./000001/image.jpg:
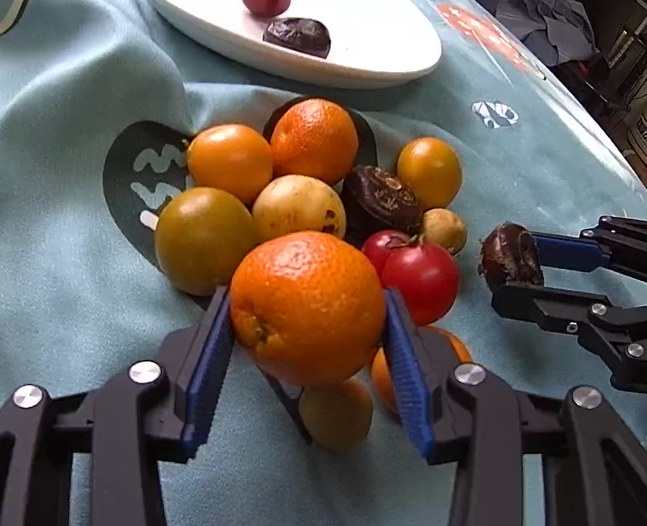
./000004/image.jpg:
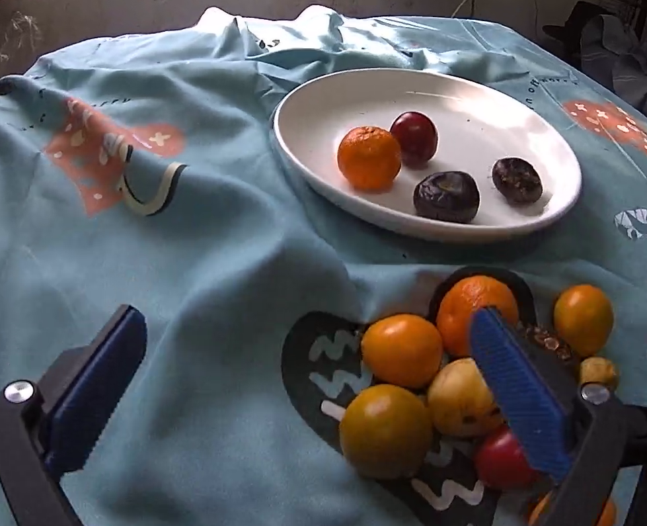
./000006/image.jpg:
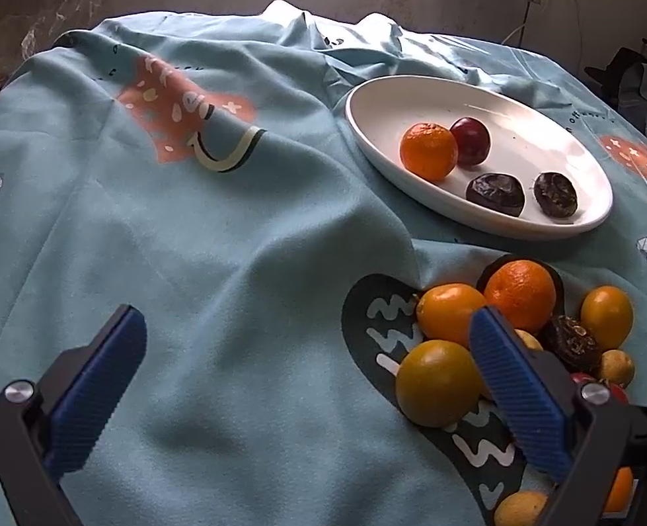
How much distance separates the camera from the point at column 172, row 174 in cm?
Roughly 26.7 cm from the viewpoint.
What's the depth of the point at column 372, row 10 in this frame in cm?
Roughly 98.9 cm.
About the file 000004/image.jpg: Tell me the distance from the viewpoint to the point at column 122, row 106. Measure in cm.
Around 32.7 cm.
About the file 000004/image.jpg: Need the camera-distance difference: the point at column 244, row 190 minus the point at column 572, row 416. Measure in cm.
Approximately 16.4 cm.
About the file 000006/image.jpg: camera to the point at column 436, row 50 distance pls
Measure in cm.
56.6 cm from the camera.
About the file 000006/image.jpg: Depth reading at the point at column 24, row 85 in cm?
31.0 cm, roughly.
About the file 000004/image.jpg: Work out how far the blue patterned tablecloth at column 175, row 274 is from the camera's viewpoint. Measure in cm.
About 22.8 cm.
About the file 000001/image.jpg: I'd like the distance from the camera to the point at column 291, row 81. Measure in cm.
That's 23.0 cm.
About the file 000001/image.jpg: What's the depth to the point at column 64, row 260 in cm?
Its depth is about 13.3 cm.
